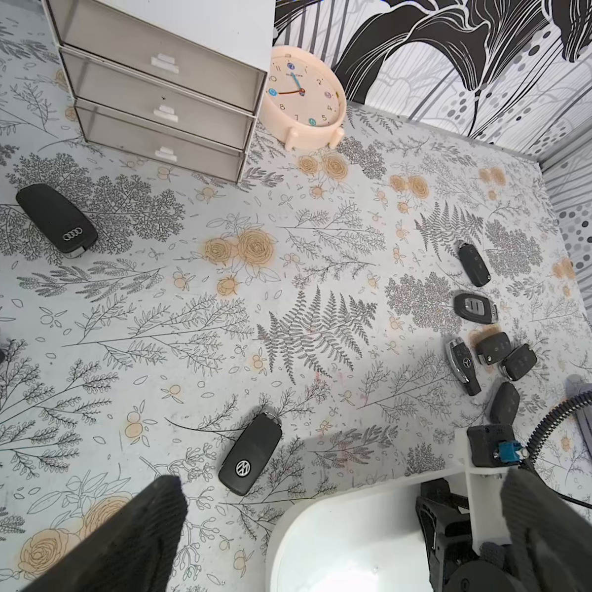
[request] If a wiper moved leftward across the whole photo, which would it pass later, the Audi key at pixel (63, 225) or the car key at pixel (248, 457)?
[reply] the Audi key
[request] If I poke the right side of the Audi key at pixel (63, 225), as seen in the image, does it move closer to the car key at pixel (248, 457)?
[reply] no
